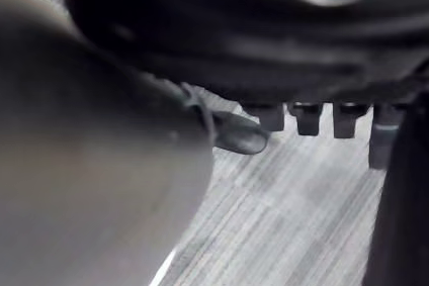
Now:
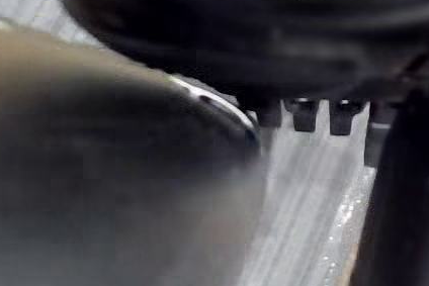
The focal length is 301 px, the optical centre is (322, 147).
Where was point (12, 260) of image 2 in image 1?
out of view
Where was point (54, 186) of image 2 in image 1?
out of view
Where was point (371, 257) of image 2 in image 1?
on the gripper
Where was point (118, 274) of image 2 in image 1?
out of view
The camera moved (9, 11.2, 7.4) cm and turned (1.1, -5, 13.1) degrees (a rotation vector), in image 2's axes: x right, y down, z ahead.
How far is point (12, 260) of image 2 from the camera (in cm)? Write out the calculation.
In image 1: out of view, so can't triangulate
Estimated depth ≈ 5.1 cm
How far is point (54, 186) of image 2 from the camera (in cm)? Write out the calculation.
In image 1: out of view, so can't triangulate
Estimated depth ≈ 5.7 cm
